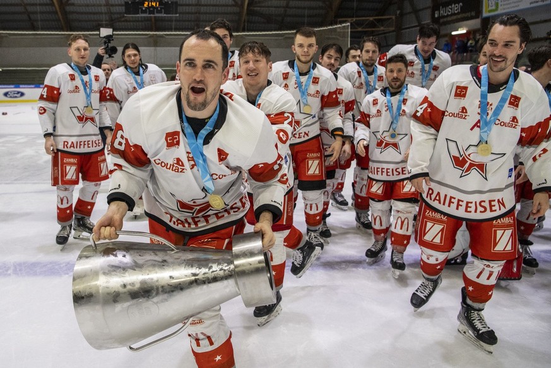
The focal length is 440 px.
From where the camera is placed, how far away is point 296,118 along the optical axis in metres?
3.58

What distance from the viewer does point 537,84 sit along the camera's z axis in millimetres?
2232

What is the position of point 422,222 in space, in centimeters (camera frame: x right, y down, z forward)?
(87, 23, 258)

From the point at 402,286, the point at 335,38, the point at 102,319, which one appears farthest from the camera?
the point at 335,38

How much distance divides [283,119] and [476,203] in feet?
3.89

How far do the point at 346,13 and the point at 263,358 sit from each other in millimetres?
21366

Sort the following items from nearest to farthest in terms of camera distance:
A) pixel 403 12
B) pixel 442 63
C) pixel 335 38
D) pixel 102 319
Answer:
pixel 102 319 < pixel 442 63 < pixel 335 38 < pixel 403 12

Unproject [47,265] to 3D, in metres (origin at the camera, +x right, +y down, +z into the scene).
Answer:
(-1.81, 0.64, 3.47)

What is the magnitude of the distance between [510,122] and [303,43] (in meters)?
1.78

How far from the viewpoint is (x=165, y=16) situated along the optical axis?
68.0ft

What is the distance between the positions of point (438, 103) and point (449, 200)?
0.54 metres

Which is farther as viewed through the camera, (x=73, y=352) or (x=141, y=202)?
(x=141, y=202)

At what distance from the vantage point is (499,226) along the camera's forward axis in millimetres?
2352

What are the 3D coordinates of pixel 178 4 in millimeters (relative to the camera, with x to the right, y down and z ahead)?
(-4228, -7783, 19047)

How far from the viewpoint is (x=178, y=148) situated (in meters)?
1.76

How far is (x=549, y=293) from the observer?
307 centimetres

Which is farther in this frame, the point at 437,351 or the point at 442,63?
the point at 442,63

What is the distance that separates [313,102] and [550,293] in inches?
88.4

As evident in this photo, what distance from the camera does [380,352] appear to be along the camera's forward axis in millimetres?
2357

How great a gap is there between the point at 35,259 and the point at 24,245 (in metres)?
0.41

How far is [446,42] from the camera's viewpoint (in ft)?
56.3

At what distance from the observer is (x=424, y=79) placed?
4633 mm

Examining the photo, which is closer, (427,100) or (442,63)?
(427,100)
